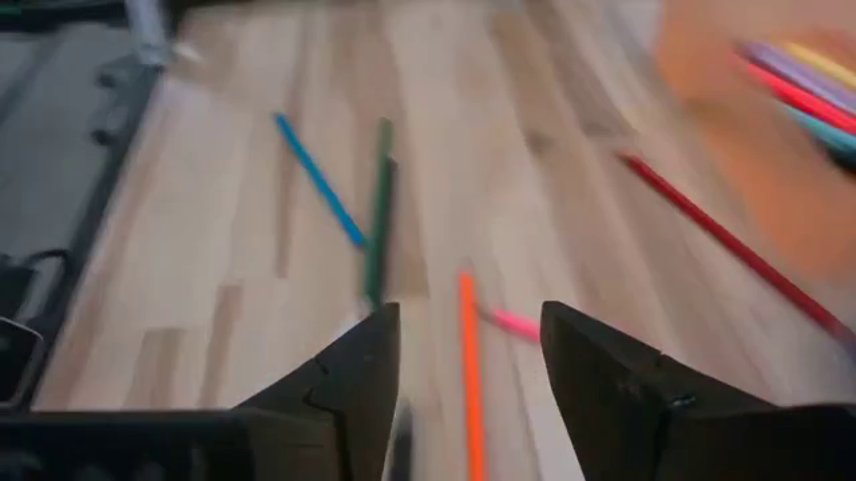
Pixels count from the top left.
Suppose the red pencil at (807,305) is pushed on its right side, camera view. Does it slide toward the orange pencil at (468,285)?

yes

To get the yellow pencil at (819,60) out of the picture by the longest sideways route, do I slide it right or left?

left

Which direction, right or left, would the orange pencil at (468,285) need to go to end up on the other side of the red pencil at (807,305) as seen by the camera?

right

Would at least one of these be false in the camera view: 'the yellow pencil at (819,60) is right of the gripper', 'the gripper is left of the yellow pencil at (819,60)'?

no

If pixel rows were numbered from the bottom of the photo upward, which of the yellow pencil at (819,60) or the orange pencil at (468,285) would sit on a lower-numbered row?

the orange pencil

